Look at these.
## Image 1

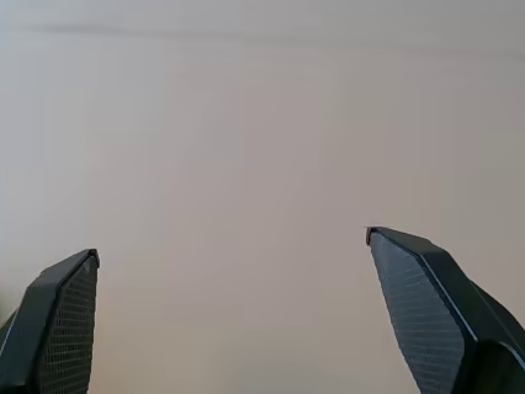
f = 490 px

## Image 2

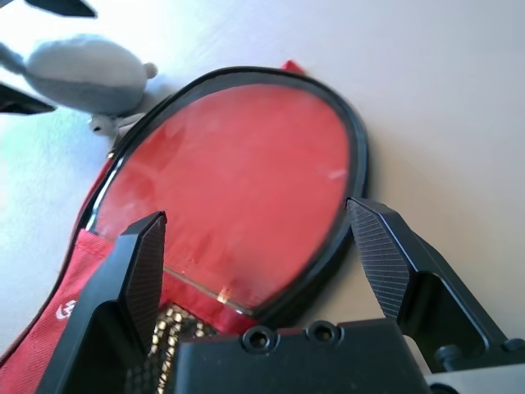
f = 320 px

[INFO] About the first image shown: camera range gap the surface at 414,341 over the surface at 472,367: 21 mm.
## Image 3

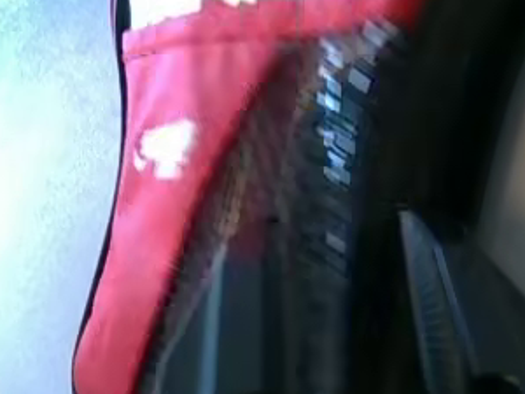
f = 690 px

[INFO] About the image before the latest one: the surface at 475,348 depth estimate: 67 mm.
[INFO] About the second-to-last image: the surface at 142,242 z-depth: 98 mm.
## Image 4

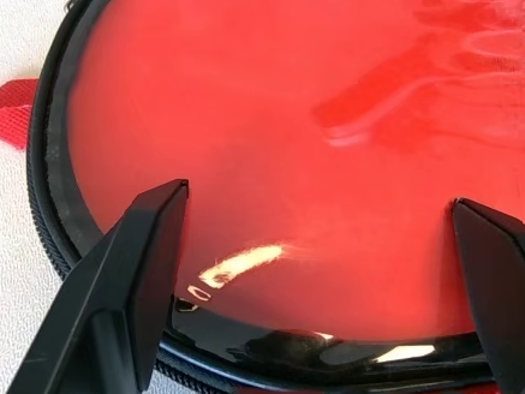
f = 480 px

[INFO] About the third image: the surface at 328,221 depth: 131 mm.
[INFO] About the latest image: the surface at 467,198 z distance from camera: 120 mm.
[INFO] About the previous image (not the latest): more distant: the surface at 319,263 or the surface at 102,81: The surface at 102,81.
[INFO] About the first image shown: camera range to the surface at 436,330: 96 mm.
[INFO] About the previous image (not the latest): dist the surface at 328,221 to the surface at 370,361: 28 mm.
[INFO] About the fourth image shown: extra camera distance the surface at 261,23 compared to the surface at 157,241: 63 mm.
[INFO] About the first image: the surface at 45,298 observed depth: 94 mm.
